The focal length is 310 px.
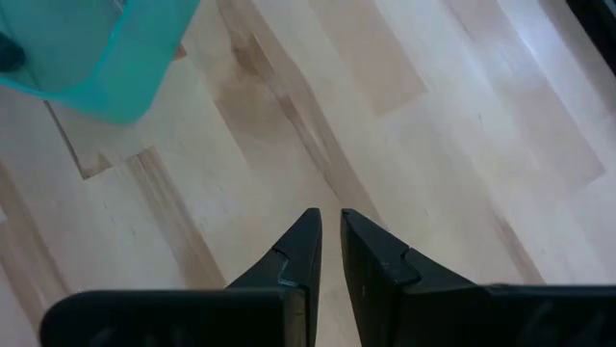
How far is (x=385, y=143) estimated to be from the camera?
0.21m

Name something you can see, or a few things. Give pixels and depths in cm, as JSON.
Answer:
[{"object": "tray", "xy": [87, 58], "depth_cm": 19.2}]

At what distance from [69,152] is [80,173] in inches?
0.55

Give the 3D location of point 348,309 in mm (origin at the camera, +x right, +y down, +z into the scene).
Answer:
(25, 82, 188)

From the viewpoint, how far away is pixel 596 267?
21.0cm

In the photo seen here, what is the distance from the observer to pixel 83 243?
6.95 inches

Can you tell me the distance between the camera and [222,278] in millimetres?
182

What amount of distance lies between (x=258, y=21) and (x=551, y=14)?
0.22 m

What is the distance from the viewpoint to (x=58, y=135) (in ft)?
0.60

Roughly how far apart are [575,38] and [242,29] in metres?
0.25

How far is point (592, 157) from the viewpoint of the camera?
222mm

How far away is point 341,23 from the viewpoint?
0.707 feet

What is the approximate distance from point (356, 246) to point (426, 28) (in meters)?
0.20

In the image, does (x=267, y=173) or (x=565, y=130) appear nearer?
(x=267, y=173)

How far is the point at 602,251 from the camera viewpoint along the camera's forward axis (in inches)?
8.35

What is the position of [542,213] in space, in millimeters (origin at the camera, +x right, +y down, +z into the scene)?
(160, 28, 212)

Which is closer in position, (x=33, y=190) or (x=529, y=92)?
(x=33, y=190)
